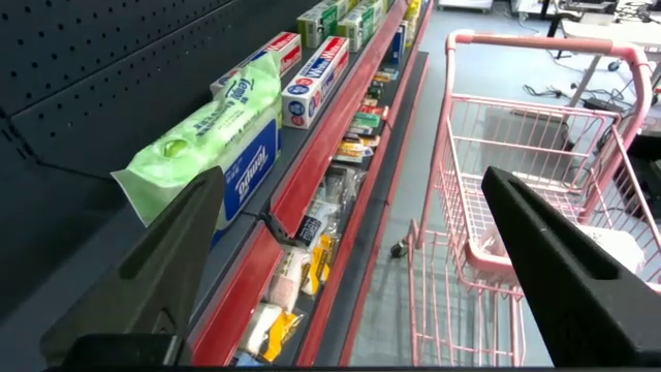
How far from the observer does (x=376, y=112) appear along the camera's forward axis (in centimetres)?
124.7

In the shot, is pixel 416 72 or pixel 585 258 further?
pixel 416 72

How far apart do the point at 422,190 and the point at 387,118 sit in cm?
53.1

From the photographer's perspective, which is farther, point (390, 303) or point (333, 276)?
point (390, 303)

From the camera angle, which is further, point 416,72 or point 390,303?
point 416,72

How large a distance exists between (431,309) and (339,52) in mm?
1010

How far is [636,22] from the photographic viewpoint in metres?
1.293

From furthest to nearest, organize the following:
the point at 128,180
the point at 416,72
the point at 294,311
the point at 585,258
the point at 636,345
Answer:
the point at 416,72 > the point at 294,311 > the point at 128,180 > the point at 585,258 > the point at 636,345

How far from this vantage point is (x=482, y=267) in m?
0.534

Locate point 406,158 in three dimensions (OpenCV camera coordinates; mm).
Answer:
(391, -176, 1763)

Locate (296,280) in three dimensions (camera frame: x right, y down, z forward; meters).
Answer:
(-0.067, 0.176, 0.691)

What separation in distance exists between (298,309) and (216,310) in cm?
46.0

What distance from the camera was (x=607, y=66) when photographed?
2.609 meters

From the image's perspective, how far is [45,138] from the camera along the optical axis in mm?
420

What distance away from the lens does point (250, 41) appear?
2.422 ft

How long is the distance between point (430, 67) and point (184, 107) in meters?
2.291

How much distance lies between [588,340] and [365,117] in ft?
3.766

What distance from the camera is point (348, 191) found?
92.7 centimetres

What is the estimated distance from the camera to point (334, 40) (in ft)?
1.793

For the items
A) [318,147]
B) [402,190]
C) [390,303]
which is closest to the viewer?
[318,147]

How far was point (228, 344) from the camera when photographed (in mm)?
272

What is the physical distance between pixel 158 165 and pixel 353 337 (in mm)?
981

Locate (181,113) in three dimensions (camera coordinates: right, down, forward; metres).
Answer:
(-0.219, -0.118, 0.504)
